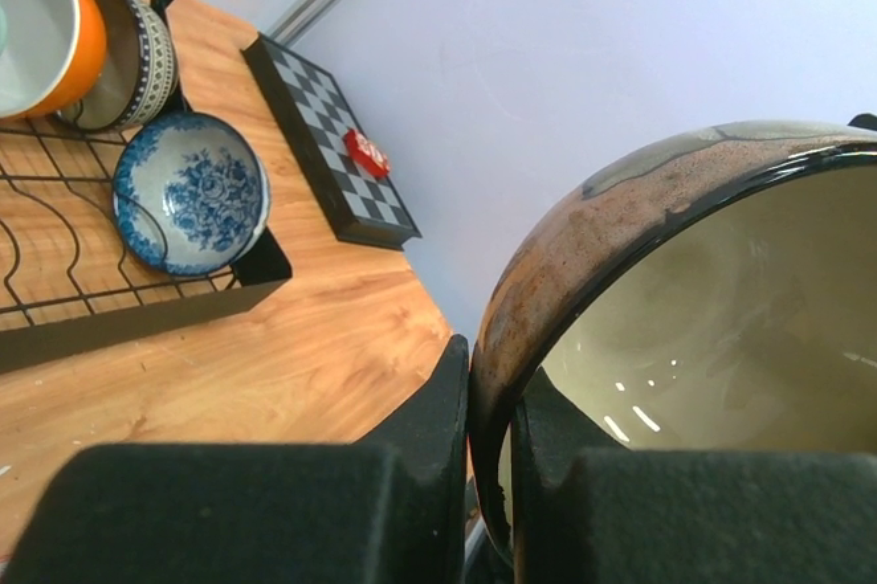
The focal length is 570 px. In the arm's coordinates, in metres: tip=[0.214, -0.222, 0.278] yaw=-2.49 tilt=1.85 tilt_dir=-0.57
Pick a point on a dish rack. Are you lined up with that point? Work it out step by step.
Dish rack: at (41, 293)
Where the gripper would land if it went straight down: below the image
Offset right in the image: about -0.120 m
Offset up in the image: about 0.181 m
Image right, in the arm's axes = (cos(yaw), sin(yaw)) = (cos(-2.49), sin(-2.49)) = (-0.795, -0.606)
Image up, in the arm's axes = (-sin(yaw), cos(yaw)) = (0.606, -0.795)
Move = offset right * image right + offset up * image up = -0.120 * (-0.795, -0.606) + 0.181 * (0.606, -0.795) = (0.205, -0.071) m
Goal = tip + move = (0.214, -0.222) + (0.205, -0.071) = (0.419, -0.293) m
Distance to move = sqrt(0.205^2 + (-0.071)^2) = 0.217 m
Lined up (within 0.02 m)? 0.217 >= 0.02, so no
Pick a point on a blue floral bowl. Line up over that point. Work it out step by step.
Blue floral bowl: at (190, 176)
Where the gripper would land if it went straight down: below the image
Offset right in the image: about -0.127 m
Offset up in the image: about 0.310 m
Image right, in the arm's axes = (cos(yaw), sin(yaw)) = (cos(-2.49), sin(-2.49)) = (-0.795, -0.606)
Image up, in the arm's axes = (-sin(yaw), cos(yaw)) = (0.606, -0.795)
Move = offset right * image right + offset up * image up = -0.127 * (-0.795, -0.606) + 0.310 * (0.606, -0.795) = (0.289, -0.169) m
Goal = tip + move = (0.214, -0.222) + (0.289, -0.169) = (0.503, -0.391) m
Distance to move = sqrt(0.289^2 + (-0.169)^2) = 0.335 m
Already lined up (within 0.02 m)? 0.335 >= 0.02, so no
